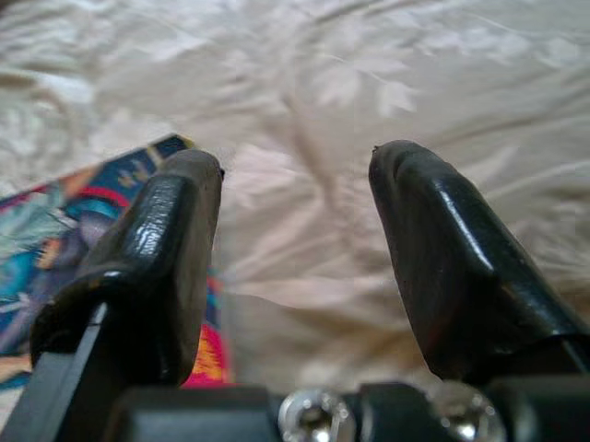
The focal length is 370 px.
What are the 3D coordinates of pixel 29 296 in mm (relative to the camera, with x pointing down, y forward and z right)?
(44, 203, -146)

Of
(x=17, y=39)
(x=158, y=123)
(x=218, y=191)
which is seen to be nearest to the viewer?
(x=218, y=191)

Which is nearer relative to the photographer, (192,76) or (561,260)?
(561,260)

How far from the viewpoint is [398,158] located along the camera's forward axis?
0.083 m

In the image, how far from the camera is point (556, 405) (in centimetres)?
4.7

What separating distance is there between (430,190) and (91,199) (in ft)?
0.699

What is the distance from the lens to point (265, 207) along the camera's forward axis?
219 millimetres

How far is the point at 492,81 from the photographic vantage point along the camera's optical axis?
0.230m

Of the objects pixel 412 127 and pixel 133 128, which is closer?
pixel 412 127

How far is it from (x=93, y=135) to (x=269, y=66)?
0.139 m

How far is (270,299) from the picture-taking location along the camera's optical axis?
0.641ft

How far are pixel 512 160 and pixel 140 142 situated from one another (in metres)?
0.237

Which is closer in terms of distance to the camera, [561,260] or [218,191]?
[218,191]

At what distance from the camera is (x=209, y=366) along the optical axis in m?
0.171

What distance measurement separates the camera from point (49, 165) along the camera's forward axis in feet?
0.849

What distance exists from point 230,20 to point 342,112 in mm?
141

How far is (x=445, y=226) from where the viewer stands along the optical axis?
62 mm

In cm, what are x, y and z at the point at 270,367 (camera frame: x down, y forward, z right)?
(7.7, 18.7, -1.1)

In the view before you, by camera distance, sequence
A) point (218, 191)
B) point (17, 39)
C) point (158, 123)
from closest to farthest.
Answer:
point (218, 191) → point (158, 123) → point (17, 39)

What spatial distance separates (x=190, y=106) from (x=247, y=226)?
11.1cm

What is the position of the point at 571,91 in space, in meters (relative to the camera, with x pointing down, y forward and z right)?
(-0.076, 0.217, 0.167)

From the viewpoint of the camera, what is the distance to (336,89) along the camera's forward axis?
0.249 m

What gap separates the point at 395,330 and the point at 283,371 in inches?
2.41
